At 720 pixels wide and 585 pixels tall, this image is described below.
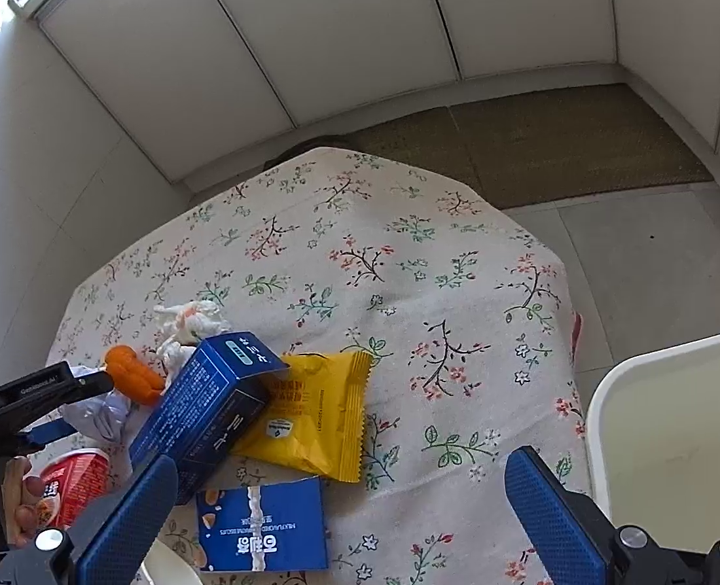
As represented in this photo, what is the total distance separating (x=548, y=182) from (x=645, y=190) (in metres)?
0.185

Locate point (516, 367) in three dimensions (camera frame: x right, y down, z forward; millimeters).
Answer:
(93, 42, 224)

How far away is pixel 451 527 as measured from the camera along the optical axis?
0.182 meters

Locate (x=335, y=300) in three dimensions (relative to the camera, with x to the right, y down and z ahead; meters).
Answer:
(-0.018, 0.006, 0.303)

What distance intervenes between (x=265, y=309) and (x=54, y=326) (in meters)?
0.571

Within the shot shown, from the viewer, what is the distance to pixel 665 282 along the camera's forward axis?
46.5 centimetres

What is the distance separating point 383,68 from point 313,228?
24.17 inches

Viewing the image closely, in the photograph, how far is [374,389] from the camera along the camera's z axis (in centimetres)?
25.0

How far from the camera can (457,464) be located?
0.203m

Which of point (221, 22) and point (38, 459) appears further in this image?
point (221, 22)

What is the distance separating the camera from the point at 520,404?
0.688 feet

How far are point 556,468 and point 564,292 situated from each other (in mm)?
145

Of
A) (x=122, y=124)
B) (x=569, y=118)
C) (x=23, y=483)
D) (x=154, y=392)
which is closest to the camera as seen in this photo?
(x=23, y=483)

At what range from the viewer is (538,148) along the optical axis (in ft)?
2.316

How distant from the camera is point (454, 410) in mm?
221

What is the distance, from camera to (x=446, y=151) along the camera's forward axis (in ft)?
2.577

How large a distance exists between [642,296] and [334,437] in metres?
0.492

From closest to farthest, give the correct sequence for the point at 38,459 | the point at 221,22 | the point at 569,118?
the point at 38,459, the point at 221,22, the point at 569,118

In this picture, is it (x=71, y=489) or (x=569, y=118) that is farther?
(x=569, y=118)

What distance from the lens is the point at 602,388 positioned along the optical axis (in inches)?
7.58

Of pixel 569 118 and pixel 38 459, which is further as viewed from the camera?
pixel 569 118

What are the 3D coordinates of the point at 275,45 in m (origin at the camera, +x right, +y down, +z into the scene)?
(-0.168, -0.531, 0.730)

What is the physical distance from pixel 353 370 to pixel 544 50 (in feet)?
2.854
